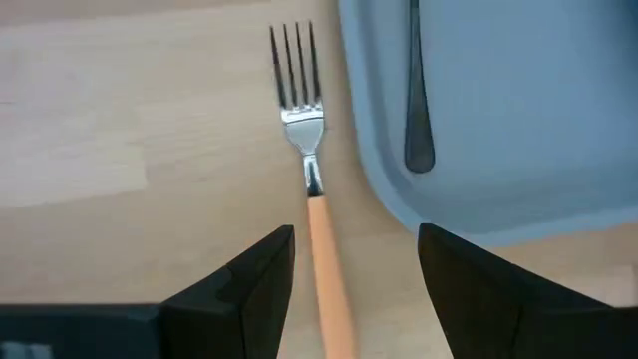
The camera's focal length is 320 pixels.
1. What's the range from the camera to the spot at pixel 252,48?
156 millimetres
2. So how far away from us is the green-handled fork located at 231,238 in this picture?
I can't find the green-handled fork in this picture.
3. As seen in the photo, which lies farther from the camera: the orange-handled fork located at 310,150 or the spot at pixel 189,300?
the orange-handled fork located at 310,150
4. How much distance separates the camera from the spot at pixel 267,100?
161 millimetres
